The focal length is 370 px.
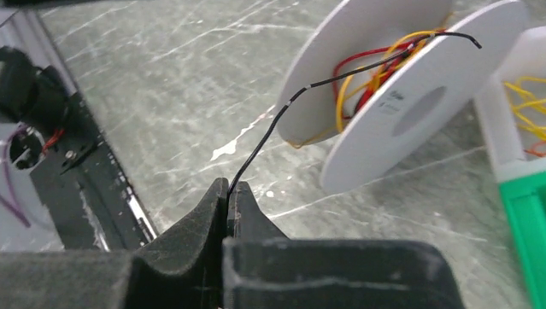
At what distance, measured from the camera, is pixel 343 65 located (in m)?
0.294

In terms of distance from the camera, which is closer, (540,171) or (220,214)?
(220,214)

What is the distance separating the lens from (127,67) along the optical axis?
1.807ft

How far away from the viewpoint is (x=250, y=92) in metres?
0.478

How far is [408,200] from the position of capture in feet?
1.272

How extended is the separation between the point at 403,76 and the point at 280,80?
10.27 inches

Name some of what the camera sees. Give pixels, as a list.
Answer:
- black cable (277, 118)

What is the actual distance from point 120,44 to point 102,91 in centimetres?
8.4

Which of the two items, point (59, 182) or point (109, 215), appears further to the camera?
point (59, 182)

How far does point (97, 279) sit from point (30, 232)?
0.579m

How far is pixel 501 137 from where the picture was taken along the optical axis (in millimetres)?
346

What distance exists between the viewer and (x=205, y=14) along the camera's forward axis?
54.0cm

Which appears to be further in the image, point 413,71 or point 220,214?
point 413,71

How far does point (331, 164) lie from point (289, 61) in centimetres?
24.4

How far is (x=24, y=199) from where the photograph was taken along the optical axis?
1.707ft

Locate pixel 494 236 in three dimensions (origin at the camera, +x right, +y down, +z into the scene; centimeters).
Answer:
(20.4, 7.6, 35.8)

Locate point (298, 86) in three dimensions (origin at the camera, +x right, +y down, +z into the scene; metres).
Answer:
(0.019, -0.052, 0.286)

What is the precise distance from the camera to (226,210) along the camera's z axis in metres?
0.106
